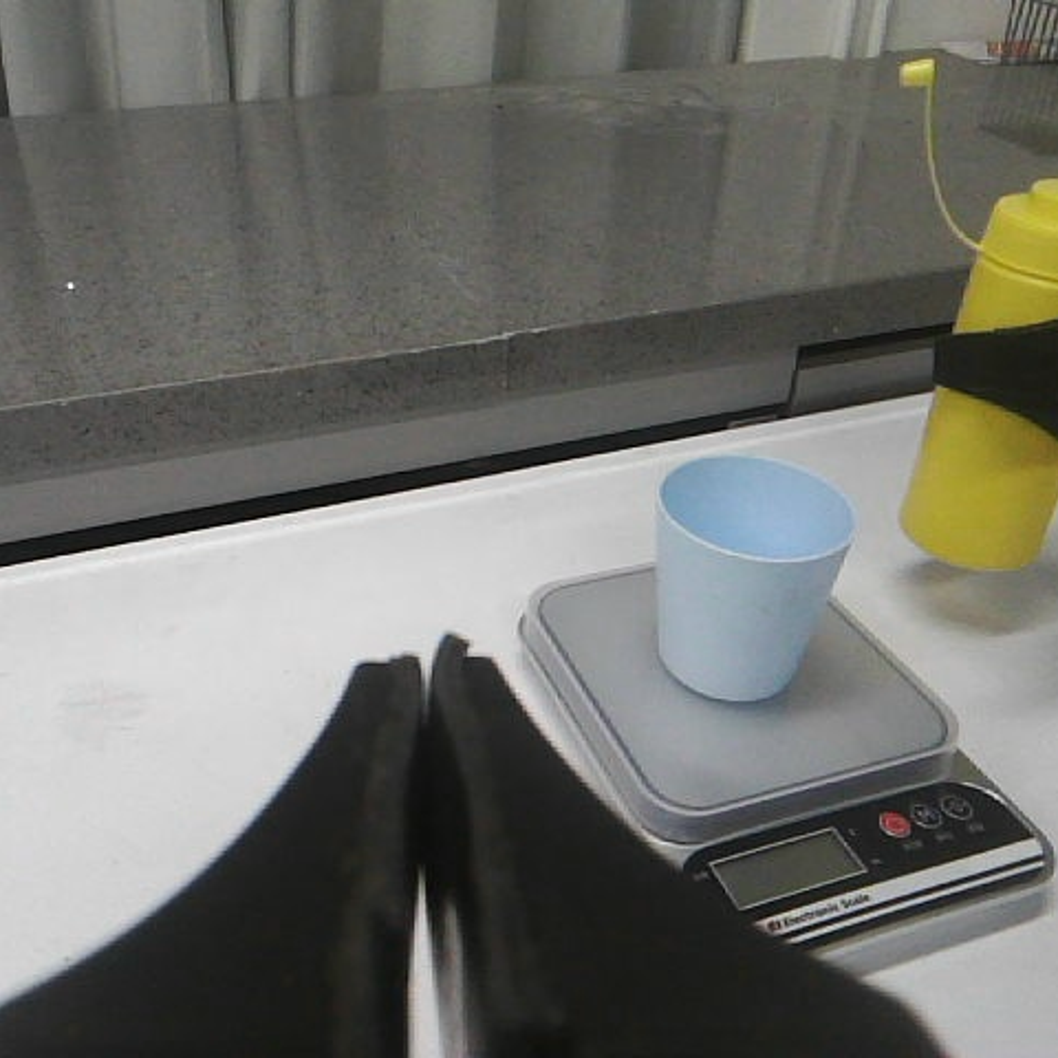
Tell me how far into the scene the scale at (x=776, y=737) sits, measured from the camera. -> About 43.7 cm.
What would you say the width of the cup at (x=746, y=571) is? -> roughly 6.7 cm
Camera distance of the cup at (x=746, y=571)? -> The depth is 41.2 cm.
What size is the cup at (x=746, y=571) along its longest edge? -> Approximately 10.2 cm.
